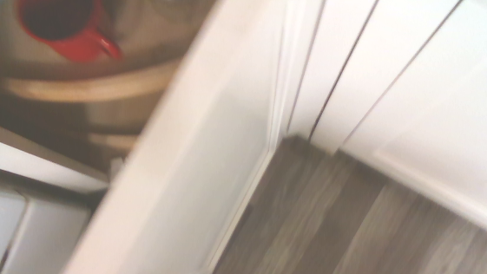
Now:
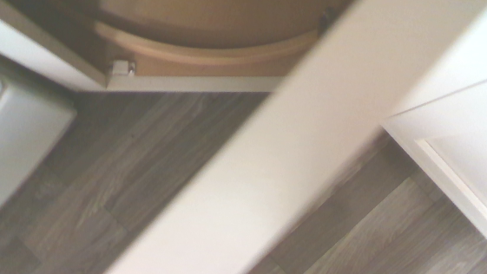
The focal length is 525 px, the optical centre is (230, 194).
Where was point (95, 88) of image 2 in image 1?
[101, 186]
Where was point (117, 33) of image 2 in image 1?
[107, 138]
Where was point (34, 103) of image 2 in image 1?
[54, 209]
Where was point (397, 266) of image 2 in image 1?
[401, 264]
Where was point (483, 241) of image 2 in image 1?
[468, 222]
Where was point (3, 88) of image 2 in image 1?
[26, 202]
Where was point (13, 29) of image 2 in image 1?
[24, 153]
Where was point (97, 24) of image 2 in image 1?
[90, 135]
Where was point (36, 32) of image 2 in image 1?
[42, 152]
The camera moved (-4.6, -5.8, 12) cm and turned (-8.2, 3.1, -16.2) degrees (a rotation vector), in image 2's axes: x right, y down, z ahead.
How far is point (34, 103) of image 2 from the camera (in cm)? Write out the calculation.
In image 1: (54, 209)
Lens distortion: small
With the camera's turn undone = (54, 209) rotated by (8.2, -3.1, 16.2) degrees = (33, 78)
Disparity in y = 78 - 103 = -25 px
Pixels from centre = 78 - 194 = -116 px
Depth = (focal length * move down - pixels from centre * move ahead) / disparity = (525 * (-5.8) - (-116) * 12) / (-25) = (-3045 - (-1392)) / (-25) = -1653 / (-25) = 66.1 cm
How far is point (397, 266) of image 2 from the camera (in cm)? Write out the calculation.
In image 1: (401, 264)
Lens distortion: small
With the camera's turn undone = (401, 264) rotated by (8.2, -3.1, 16.2) degrees = (353, 229)
Disparity in x = 353 - 397 = -44 px
Pixels from centre = 353 - 230 = 123 px
Depth = (focal length * move right - pixels from centre * move ahead) / disparity = (525 * (-4.6) - 123 * 12) / (-44) = (-2415 - 1476) / (-44) = -3891 / (-44) = 88.4 cm
